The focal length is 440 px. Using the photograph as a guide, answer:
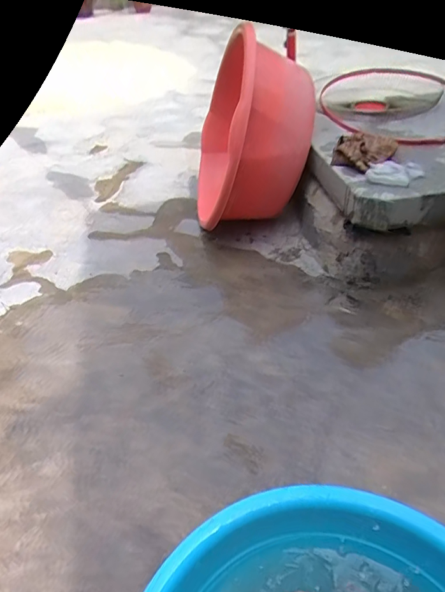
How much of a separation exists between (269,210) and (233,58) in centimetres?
42.2

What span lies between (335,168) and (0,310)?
939 millimetres

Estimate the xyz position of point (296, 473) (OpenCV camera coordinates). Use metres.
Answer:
(0.129, 0.310, 0.766)

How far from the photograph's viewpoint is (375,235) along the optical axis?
100.5 cm

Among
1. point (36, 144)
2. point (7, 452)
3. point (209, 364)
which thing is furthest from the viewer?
point (36, 144)

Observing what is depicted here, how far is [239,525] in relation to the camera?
55.4cm

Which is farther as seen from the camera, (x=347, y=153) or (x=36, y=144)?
(x=36, y=144)

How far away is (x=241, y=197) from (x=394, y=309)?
1.837ft

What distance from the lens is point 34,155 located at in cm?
201.6

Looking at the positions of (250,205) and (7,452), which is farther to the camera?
(250,205)

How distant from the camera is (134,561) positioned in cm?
67.4

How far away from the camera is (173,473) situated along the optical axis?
77.6 centimetres

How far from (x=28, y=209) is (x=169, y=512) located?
4.156ft

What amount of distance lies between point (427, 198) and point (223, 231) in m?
0.601

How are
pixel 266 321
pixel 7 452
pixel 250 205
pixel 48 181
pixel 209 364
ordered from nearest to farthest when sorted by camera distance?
pixel 7 452, pixel 209 364, pixel 266 321, pixel 250 205, pixel 48 181

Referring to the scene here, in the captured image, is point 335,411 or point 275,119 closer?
point 335,411

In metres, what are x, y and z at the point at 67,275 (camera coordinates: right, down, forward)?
(-0.450, -0.058, 1.275)

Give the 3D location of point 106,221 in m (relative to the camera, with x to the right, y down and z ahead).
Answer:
(-0.395, -0.254, 1.504)

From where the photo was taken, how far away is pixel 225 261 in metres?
1.266

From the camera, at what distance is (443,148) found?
1.130 m

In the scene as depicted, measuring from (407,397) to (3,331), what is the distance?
958 mm

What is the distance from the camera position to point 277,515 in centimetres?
56.1

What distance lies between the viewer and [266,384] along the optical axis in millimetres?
919
